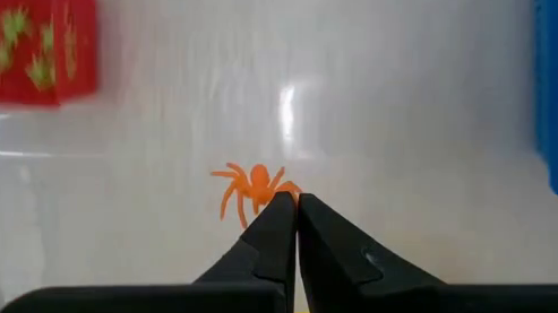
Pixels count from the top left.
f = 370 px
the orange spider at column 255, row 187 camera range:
28.6cm
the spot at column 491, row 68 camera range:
24.6cm
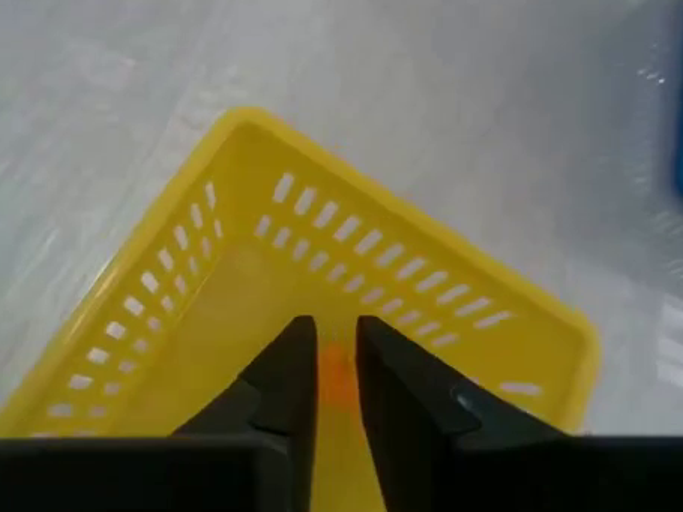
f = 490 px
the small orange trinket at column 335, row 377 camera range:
15.9cm
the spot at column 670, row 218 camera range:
25.0cm
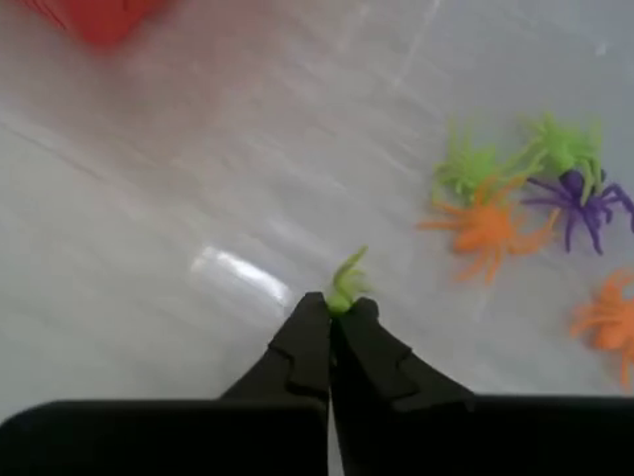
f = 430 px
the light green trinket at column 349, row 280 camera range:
12.5cm
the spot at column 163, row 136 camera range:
13.2cm
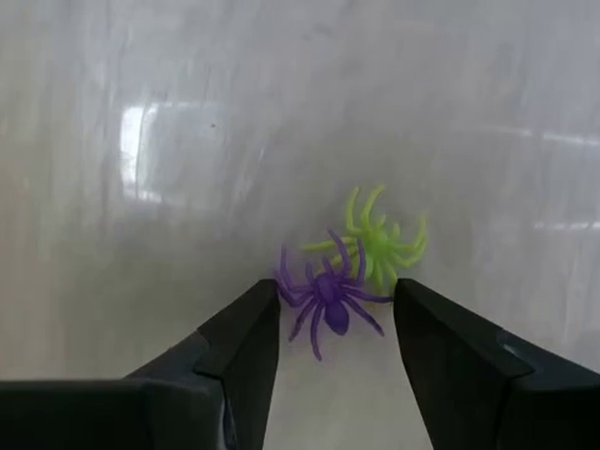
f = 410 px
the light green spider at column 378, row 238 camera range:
10.6cm
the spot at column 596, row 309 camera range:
12.1cm
